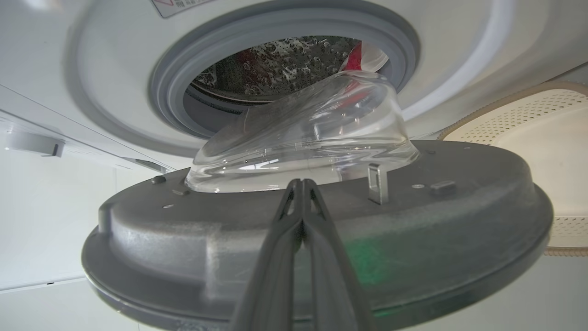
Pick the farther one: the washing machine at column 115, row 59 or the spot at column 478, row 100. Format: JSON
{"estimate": "spot at column 478, row 100"}
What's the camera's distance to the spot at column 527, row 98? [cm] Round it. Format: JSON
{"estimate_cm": 28}
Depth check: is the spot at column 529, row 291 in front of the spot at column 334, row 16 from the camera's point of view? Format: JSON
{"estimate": false}
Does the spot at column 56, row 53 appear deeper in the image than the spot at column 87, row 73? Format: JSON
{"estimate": false}
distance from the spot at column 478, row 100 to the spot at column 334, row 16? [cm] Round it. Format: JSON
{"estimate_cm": 27}
